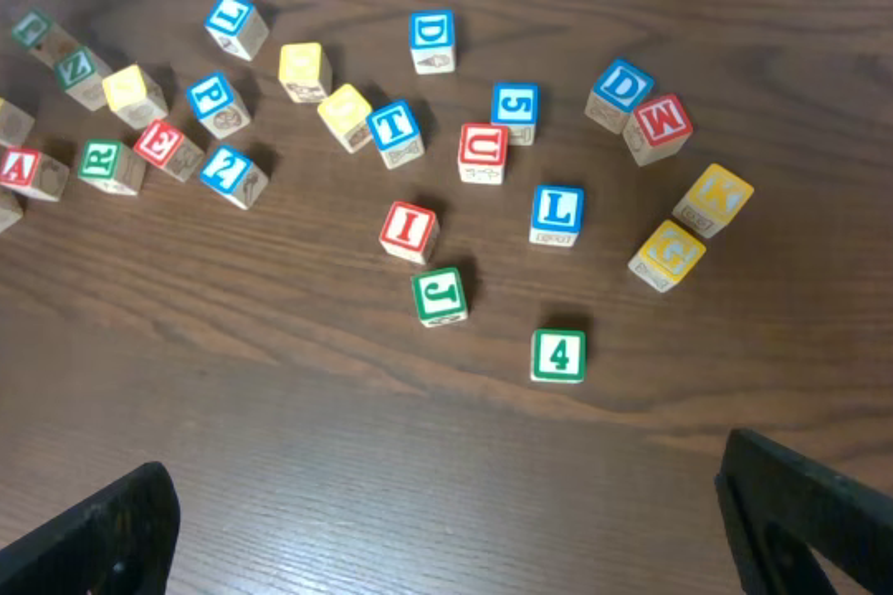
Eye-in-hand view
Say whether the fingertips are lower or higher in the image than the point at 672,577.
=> higher
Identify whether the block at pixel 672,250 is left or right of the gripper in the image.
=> right
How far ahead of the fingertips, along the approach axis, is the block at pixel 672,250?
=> roughly 0.238 metres
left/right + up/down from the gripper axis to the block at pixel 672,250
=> 0.147 metres right, 0.040 metres down
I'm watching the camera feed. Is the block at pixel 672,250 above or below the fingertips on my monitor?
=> above
